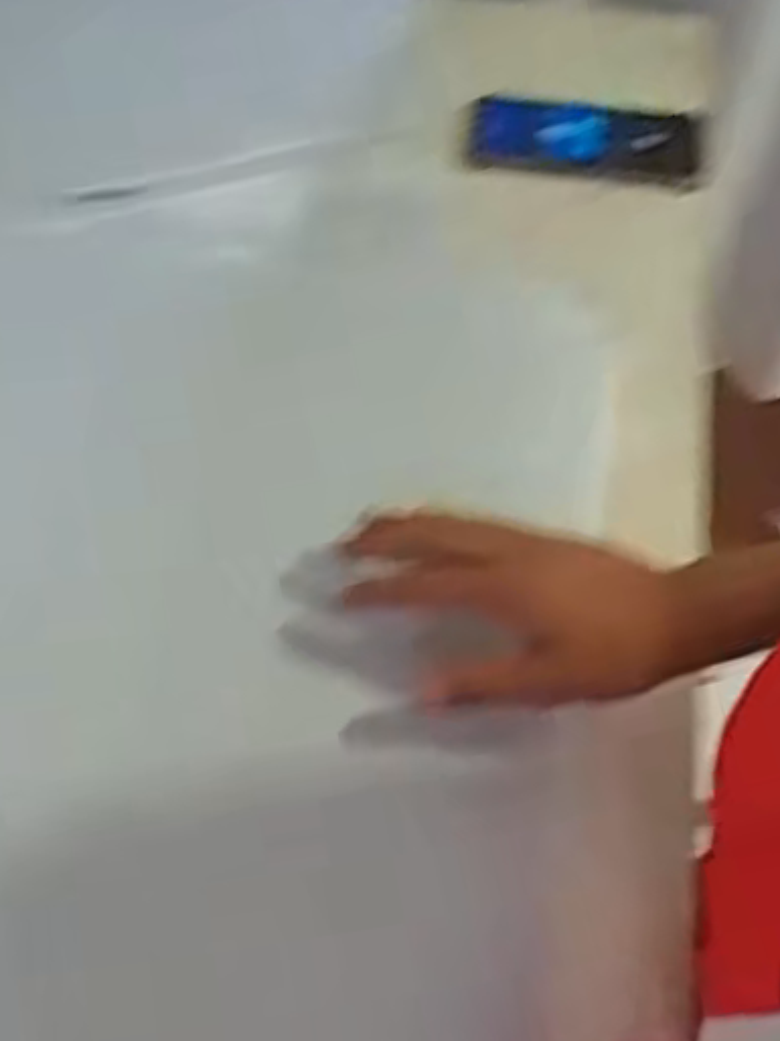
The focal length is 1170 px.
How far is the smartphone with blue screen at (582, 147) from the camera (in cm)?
83.5
